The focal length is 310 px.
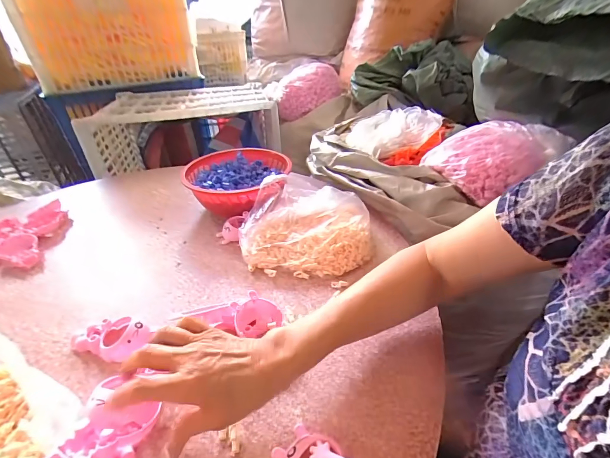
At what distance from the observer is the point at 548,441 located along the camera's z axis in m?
0.218

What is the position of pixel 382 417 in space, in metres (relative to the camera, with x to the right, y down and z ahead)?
(0.079, 0.192, 0.317)

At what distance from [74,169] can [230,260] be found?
5.403ft

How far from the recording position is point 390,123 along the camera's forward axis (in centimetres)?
93.7

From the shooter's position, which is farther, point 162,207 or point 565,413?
point 162,207

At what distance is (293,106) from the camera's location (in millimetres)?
1221

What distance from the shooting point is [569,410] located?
0.650 ft

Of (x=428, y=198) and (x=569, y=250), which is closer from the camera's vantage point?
(x=569, y=250)

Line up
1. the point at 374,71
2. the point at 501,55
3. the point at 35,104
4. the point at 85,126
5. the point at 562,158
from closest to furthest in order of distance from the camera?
1. the point at 562,158
2. the point at 501,55
3. the point at 85,126
4. the point at 374,71
5. the point at 35,104

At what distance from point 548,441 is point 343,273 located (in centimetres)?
30.8

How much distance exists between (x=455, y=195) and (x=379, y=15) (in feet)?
3.713

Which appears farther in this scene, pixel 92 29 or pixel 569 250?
pixel 92 29

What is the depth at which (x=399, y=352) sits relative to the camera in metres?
0.383

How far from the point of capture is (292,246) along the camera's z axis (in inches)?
20.45

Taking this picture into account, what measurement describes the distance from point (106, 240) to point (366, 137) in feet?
2.225

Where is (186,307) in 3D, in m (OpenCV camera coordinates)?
(-0.172, 0.114, 0.453)

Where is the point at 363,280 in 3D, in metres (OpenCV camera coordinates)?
(0.069, 0.062, 0.374)

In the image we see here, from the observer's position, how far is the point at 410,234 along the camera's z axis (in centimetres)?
59.2

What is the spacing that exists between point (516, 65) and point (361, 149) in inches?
14.36

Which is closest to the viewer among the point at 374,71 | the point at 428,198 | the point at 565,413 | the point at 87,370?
the point at 565,413

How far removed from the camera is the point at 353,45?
1.492 metres

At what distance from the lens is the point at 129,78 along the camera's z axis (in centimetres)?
145.3

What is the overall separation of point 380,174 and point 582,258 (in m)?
0.457
